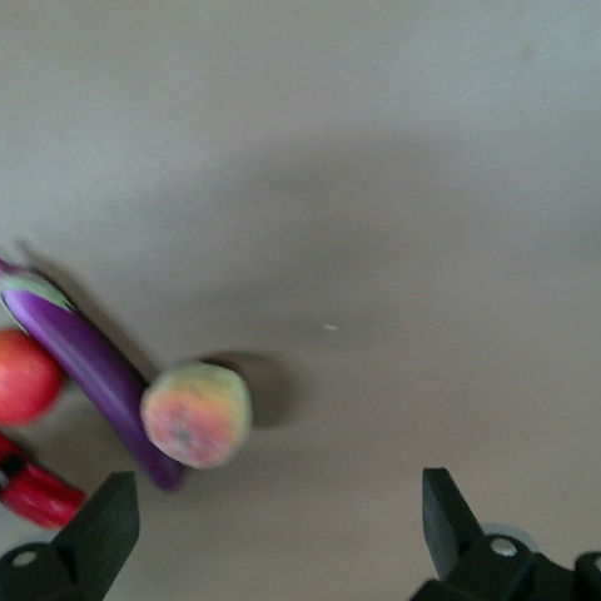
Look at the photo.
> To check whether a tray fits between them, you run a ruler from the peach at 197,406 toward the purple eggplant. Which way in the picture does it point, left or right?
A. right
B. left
B
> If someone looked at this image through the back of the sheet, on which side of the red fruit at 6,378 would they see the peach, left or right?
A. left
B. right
A
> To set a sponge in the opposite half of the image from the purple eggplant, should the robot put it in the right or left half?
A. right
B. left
A
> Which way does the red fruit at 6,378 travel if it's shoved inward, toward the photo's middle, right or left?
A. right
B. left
A
